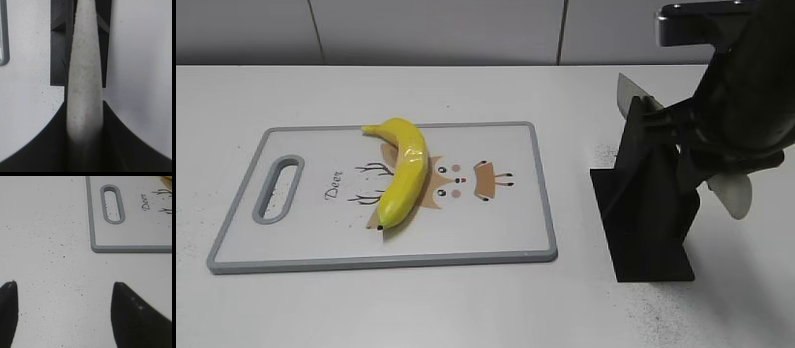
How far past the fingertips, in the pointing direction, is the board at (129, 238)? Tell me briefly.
28.0 centimeters.
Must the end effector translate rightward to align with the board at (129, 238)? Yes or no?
yes
